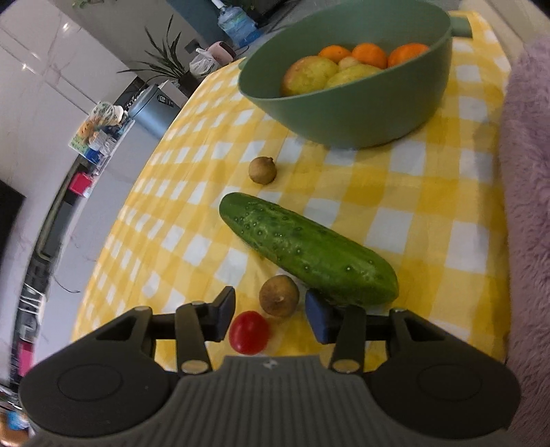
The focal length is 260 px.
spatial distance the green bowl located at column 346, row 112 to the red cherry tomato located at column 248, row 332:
15 centimeters
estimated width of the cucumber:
3 centimeters
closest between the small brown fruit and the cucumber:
The cucumber
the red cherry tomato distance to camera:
16 centimeters
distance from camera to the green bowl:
14 centimeters
